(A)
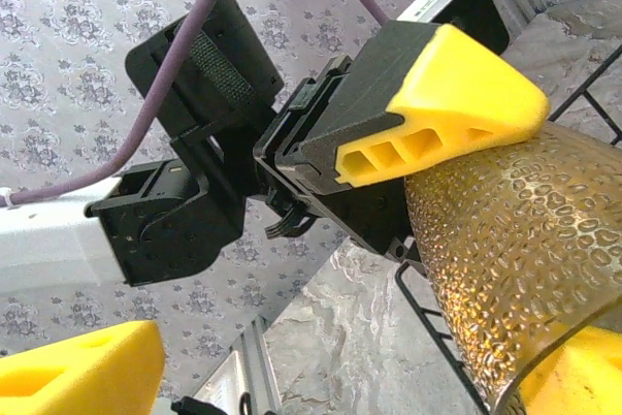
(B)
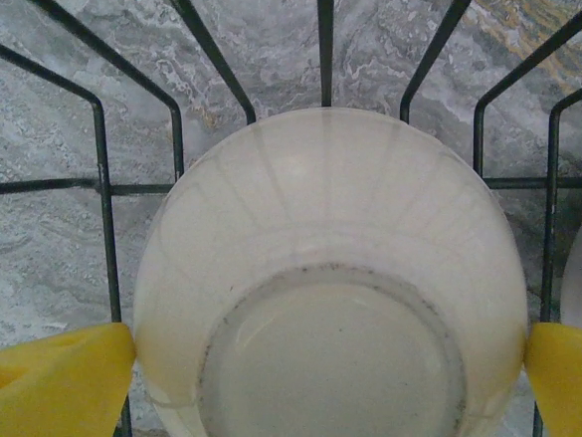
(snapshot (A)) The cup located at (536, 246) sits 8.3 cm from the camera.
